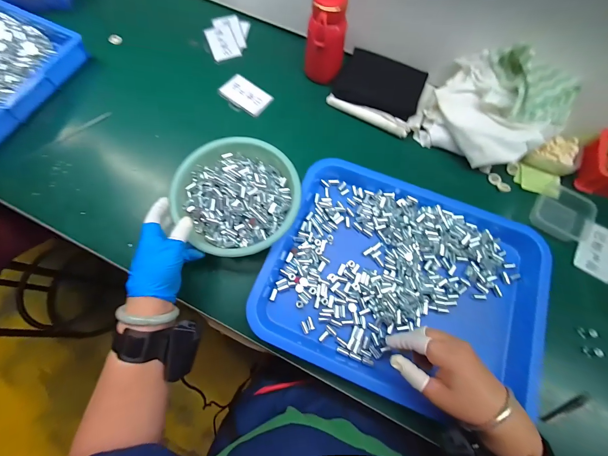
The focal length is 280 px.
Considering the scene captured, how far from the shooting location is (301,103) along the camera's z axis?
57.6 cm

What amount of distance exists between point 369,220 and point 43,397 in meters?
1.535

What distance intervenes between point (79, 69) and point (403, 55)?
2.125ft

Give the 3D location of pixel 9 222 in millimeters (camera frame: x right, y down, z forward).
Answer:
(-665, -13, 621)

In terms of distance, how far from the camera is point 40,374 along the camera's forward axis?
1.144 m

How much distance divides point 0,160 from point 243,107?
1.477ft

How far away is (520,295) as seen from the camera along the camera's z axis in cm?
42.7

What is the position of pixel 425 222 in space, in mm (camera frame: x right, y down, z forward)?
(189, -9, 435)

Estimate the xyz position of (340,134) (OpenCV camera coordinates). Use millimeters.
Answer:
(76, -192, 573)

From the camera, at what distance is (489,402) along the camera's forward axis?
0.926ft

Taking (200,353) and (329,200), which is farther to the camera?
(200,353)

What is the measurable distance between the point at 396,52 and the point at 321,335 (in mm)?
545

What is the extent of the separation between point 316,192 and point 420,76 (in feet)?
1.024

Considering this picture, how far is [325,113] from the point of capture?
56.7 centimetres

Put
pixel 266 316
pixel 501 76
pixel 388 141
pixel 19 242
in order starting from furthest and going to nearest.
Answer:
pixel 19 242 → pixel 388 141 → pixel 501 76 → pixel 266 316

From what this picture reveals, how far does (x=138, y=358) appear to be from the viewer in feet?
1.043

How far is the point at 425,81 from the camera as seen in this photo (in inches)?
20.71

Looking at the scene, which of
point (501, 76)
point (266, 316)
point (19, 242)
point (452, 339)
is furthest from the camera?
point (19, 242)

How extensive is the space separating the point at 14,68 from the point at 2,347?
4.013 feet

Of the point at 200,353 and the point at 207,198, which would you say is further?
the point at 200,353

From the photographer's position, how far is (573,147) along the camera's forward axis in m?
0.486

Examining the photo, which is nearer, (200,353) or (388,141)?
(388,141)

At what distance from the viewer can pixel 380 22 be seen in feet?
1.803
